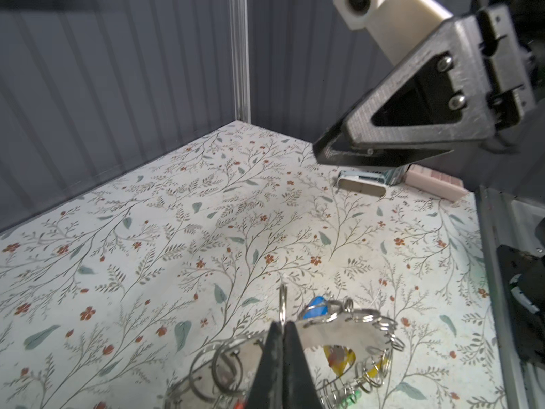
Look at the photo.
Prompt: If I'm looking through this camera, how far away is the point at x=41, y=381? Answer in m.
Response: 0.248 metres

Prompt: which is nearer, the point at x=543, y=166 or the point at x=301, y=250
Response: the point at x=301, y=250

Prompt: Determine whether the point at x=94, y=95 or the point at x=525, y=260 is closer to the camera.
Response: the point at x=525, y=260

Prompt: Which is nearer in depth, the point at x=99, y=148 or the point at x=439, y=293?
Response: the point at x=439, y=293

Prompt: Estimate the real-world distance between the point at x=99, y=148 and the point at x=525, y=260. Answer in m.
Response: 0.825 metres

